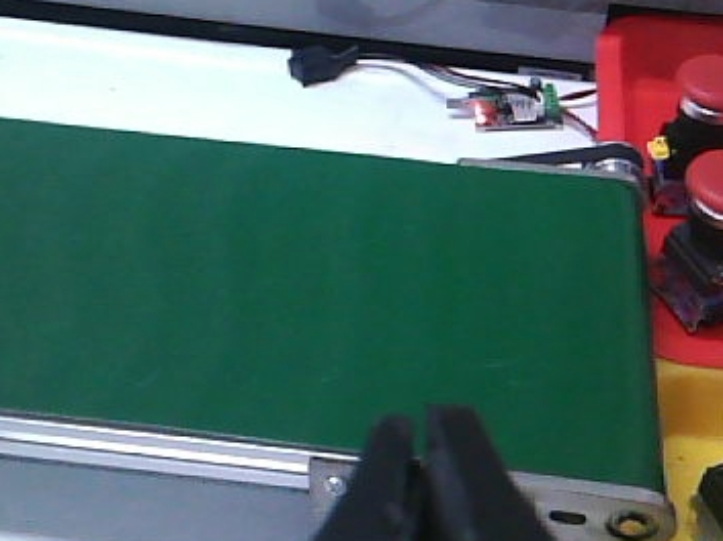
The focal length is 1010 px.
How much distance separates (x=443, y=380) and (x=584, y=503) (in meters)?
0.061

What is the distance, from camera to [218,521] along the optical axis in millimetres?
381

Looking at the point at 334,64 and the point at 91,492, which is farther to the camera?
the point at 334,64

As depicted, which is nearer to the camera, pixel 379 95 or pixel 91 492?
pixel 91 492

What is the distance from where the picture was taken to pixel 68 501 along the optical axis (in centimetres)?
38.9

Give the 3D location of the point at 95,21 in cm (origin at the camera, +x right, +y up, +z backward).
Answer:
(-16.8, 15.7, -64.1)

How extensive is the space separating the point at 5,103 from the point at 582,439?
393 millimetres

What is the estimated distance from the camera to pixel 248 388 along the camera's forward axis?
33.7 cm

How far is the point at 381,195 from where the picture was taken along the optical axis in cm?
40.4

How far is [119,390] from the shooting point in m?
0.336

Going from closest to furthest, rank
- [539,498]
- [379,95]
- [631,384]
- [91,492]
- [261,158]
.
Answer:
[539,498], [631,384], [91,492], [261,158], [379,95]

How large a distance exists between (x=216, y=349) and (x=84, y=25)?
14.52 inches

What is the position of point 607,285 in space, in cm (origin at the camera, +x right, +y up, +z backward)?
(9.1, -0.6, -36.8)

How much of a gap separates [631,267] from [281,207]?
0.451 feet

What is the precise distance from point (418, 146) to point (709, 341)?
189 millimetres

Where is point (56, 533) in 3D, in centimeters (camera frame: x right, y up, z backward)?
(-11.0, -9.5, -38.0)

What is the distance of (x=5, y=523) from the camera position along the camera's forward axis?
383 millimetres

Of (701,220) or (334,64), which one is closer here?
(701,220)

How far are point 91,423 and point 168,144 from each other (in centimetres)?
14.0

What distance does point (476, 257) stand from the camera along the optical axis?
38.0cm

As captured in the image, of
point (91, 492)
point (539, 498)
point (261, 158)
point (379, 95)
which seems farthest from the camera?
point (379, 95)

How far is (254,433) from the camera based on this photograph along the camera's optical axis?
32.4 cm

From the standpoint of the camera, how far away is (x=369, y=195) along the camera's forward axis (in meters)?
0.404
